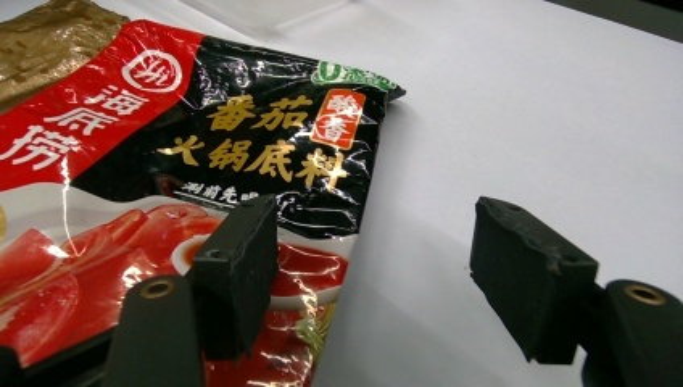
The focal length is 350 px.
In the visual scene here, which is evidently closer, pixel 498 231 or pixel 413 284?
pixel 498 231

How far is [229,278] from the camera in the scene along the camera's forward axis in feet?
0.207

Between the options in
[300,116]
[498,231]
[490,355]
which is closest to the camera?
[498,231]

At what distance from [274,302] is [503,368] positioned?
3.18 inches

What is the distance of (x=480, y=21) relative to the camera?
29.2cm

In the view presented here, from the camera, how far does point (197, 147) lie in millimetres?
147

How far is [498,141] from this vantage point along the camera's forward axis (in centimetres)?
19.5

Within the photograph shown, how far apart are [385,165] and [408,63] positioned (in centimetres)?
10.1

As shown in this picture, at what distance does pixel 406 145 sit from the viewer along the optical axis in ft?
0.610

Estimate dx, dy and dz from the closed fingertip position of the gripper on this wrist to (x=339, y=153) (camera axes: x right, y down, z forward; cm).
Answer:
(-1.0, -2.2, 2.7)

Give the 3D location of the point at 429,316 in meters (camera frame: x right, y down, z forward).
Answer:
(0.032, 0.045, 0.127)

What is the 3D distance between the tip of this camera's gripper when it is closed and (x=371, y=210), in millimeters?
45

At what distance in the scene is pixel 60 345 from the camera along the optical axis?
77 millimetres

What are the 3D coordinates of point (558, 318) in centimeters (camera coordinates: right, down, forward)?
(4.2, 2.4, 6.7)

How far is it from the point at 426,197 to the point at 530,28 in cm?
22.5

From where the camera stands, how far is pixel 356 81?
0.162 metres

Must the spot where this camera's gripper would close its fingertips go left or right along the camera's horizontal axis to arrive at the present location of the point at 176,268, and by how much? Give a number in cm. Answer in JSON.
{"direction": "left", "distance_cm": 5.5}

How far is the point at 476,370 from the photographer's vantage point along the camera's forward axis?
0.116 metres

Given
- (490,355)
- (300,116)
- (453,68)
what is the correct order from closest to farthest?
(490,355) → (300,116) → (453,68)

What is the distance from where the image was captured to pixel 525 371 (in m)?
0.117

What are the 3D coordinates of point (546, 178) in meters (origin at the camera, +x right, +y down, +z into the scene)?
(0.106, -0.008, 0.179)

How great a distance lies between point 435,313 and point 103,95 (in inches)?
6.48

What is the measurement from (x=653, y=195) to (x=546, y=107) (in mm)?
76

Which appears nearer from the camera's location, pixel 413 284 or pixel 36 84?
pixel 413 284

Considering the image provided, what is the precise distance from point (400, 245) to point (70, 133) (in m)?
0.134

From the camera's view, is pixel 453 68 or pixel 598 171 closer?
pixel 598 171

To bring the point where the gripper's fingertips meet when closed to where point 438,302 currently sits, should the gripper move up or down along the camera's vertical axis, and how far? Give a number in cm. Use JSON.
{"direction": "down", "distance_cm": 3.4}
